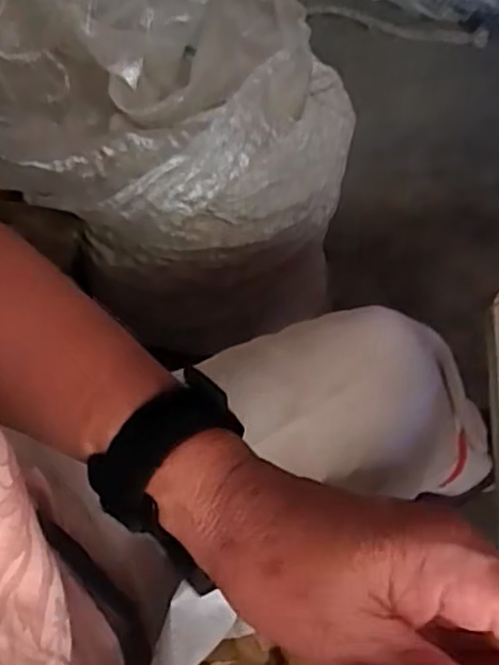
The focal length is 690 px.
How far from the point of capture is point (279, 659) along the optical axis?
516 mm

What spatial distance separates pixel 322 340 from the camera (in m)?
0.469

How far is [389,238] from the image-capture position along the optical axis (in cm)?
109.8

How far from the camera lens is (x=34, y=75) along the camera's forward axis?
557 millimetres

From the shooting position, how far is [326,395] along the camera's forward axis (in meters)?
0.461

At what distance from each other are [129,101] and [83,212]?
10.1 cm

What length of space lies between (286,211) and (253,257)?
0.062 meters

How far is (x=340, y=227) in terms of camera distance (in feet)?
3.606

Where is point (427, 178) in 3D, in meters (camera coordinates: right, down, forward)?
(0.269, -0.237, 1.136)

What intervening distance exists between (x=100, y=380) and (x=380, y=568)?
12.2 centimetres

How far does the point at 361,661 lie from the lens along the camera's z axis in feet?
0.673

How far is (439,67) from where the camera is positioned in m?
1.349

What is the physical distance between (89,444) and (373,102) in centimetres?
119.9

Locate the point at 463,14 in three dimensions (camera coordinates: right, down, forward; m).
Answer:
(0.381, -0.582, 1.369)

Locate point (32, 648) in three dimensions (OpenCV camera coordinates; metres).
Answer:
(-0.061, 0.088, 0.181)

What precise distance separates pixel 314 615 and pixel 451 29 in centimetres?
137.0

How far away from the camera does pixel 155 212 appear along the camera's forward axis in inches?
23.83
